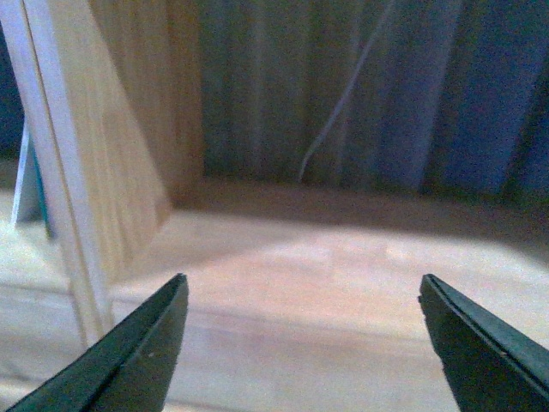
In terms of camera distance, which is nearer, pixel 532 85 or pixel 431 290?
pixel 431 290

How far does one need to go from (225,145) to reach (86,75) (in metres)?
0.387

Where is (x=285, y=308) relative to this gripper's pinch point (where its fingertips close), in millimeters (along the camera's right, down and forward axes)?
(2, 69, 216)

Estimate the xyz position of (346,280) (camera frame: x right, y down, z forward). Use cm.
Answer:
(7.4, 7.2, 35.2)

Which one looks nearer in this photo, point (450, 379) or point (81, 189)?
point (450, 379)

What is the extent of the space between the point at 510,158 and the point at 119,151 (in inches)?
24.87

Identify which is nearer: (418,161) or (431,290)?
(431,290)

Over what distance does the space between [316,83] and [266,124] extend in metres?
0.112

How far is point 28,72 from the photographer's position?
23.9 centimetres

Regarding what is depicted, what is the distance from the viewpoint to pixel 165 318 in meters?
0.082

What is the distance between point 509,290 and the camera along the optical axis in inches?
14.18

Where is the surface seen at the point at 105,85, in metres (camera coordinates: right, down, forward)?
(-0.142, -0.104, 0.284)

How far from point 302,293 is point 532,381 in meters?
0.275

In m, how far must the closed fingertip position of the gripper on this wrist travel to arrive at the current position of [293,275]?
0.259

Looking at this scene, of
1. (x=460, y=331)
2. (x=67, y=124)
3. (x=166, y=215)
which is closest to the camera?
(x=460, y=331)

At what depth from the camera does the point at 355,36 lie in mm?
537

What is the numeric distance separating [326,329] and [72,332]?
0.279m

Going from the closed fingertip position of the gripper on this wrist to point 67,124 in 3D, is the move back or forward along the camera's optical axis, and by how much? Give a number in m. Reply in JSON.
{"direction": "forward", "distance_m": 0.153}

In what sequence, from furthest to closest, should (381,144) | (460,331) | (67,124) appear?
(381,144)
(67,124)
(460,331)

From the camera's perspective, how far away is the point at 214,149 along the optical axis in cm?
64.8

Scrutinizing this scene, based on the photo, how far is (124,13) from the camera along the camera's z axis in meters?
0.294

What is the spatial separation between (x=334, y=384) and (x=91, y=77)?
14.22 inches

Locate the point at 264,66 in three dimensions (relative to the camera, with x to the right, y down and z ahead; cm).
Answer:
(-1.7, -24.3, 57.5)

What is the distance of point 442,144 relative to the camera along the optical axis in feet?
1.979

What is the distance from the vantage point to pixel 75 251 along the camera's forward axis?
0.313 meters

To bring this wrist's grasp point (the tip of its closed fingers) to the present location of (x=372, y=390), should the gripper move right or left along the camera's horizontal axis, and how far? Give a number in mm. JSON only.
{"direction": "right", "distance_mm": 92}

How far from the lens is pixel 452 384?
8.5 cm
